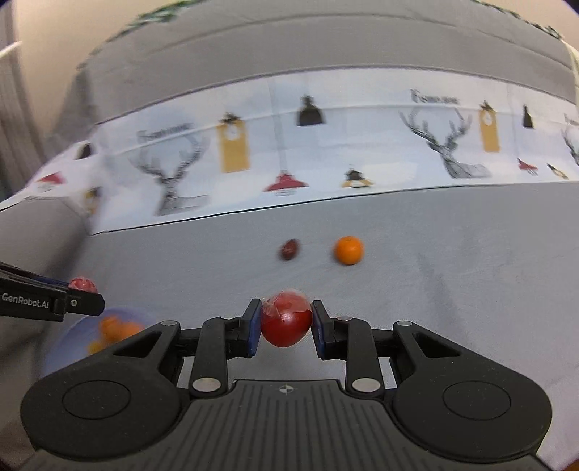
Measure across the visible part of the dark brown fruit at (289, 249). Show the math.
Physical span: about 3.4 cm
Endpoints: (280, 258), (299, 241)
Apparent span = sqrt((299 - 280)^2 + (258 - 241)^2) = 25 px
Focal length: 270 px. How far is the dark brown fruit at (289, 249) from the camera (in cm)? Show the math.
Distance from the camera = focal length * physical span / apparent span = 270 * 3.4 / 25 = 36.7 cm
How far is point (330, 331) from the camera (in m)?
0.103
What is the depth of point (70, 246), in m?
0.400
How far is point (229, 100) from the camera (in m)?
0.508
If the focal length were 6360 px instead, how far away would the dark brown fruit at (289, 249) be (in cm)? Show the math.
Distance from the camera = focal length * physical span / apparent span = 6360 * 3.4 / 25 = 865.0 cm
